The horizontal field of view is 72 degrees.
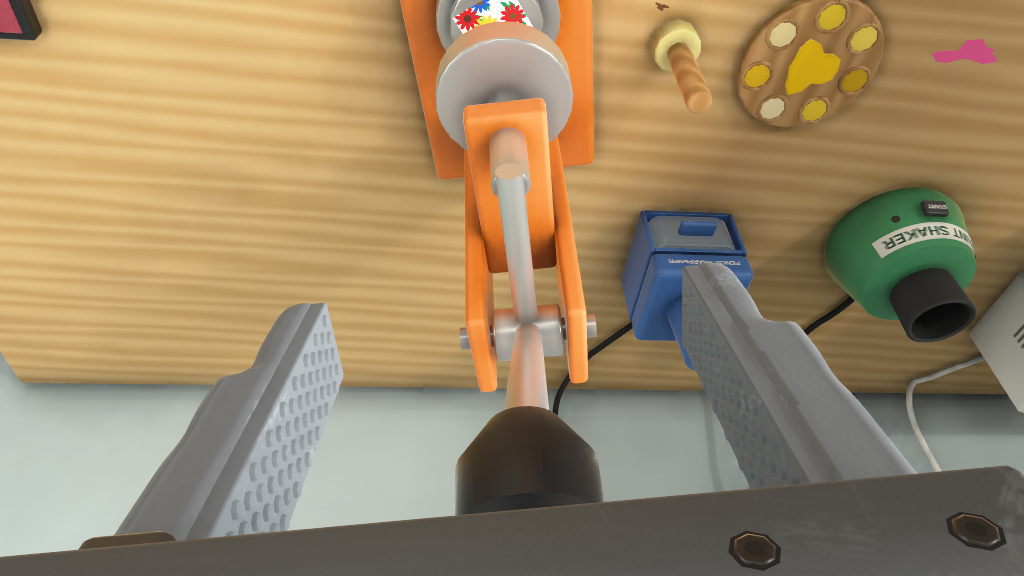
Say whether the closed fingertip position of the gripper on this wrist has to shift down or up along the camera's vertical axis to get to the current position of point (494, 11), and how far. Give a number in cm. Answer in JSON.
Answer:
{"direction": "up", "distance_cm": 16.9}

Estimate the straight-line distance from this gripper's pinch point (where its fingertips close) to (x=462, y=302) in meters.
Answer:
0.507

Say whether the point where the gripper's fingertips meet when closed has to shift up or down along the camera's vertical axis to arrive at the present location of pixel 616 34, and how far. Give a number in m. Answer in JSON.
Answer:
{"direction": "up", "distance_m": 0.180}

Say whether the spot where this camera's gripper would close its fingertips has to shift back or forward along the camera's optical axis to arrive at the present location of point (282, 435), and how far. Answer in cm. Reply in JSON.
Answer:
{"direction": "back", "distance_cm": 4.0}

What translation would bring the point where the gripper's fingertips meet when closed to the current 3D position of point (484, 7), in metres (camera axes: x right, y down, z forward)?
(-0.015, -0.171, 0.249)

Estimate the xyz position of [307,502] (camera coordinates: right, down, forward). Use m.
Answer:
(-0.192, 0.201, 0.666)

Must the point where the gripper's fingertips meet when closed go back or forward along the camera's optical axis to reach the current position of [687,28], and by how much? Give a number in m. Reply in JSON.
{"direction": "forward", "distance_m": 0.306}

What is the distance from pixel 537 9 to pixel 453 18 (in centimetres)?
4.9

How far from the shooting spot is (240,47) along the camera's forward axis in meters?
0.477

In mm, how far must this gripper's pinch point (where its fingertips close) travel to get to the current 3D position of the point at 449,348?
560

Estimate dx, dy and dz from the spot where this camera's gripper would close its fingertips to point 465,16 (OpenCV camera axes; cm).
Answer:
(-2.6, -16.7, 25.2)

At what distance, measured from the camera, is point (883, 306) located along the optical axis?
1.988ft

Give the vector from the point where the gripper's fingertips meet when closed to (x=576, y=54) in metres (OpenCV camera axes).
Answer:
(0.044, -0.162, 0.307)

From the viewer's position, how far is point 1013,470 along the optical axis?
74mm

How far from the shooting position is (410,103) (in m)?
0.514

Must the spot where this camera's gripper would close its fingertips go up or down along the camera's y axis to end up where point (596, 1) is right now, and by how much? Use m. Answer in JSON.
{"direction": "up", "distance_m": 0.196}

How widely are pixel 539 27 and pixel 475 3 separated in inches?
1.60

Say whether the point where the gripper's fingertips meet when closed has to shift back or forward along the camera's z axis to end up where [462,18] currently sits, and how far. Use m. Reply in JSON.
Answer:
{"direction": "forward", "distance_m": 0.253}

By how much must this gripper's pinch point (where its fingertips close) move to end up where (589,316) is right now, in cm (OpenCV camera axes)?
(4.2, 0.7, 21.2)
